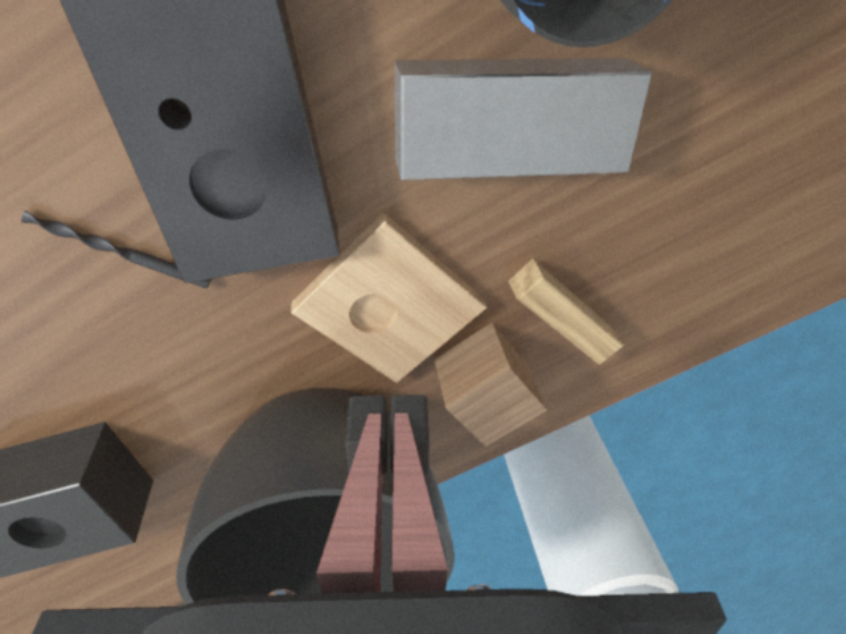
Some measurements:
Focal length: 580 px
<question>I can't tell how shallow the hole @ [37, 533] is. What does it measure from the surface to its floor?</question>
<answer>8 mm</answer>
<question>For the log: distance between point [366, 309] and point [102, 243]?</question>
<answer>106 mm</answer>
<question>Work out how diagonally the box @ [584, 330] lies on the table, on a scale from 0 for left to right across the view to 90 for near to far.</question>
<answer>43°</answer>
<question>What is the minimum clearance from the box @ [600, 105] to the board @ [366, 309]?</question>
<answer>23 mm</answer>
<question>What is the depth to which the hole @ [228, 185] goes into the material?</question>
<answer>5 mm</answer>
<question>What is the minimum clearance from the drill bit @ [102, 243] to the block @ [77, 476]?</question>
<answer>94 mm</answer>
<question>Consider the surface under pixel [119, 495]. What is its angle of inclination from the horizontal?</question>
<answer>90°</answer>
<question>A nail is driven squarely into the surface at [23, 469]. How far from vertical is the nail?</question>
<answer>90°</answer>
